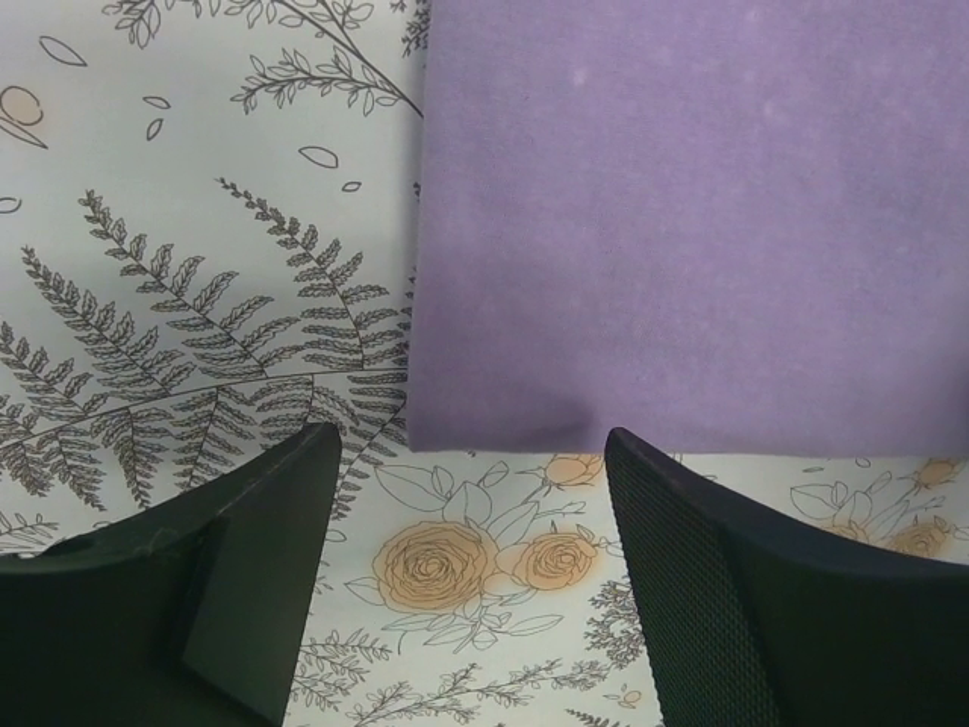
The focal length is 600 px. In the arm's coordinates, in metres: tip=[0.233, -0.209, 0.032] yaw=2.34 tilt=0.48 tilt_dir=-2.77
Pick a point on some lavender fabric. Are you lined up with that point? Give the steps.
Lavender fabric: pixel (694, 205)
Going straight down, the gripper lands at: (459, 419)
Gap right in the image ≈ 0.056 m
Gap up in the image ≈ 0.055 m
Image right, in the arm's axes = (cos(yaw), sin(yaw)) = (cos(2.34), sin(2.34)) = (-0.696, 0.718)
Image up, in the arm's axes = (-sin(yaw), cos(yaw)) = (-0.718, -0.696)
Move = gap right · image right + gap up · image up = 0.056 · (-0.696, 0.718) + 0.055 · (-0.718, -0.696) = (-0.078, 0.002) m
New position = tip + move = (0.233, -0.209) + (-0.078, 0.002) = (0.155, -0.207) m
Distance to move = √((-0.078)² + 0.002²) = 0.078 m
Lined up (within 0.02 m)? 0.078 ≥ 0.02, so no
